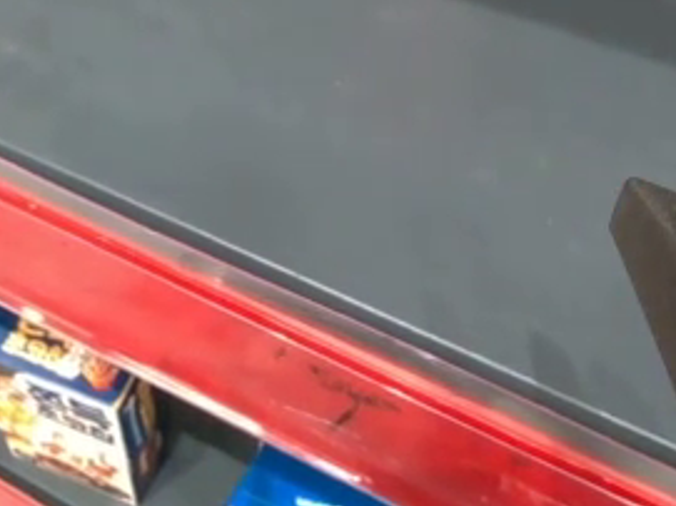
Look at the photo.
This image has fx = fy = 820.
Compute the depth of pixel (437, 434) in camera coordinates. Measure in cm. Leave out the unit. 25.6
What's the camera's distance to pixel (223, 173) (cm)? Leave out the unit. 26.8
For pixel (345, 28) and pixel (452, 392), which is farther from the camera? pixel (345, 28)
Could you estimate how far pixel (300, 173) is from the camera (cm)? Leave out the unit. 27.2
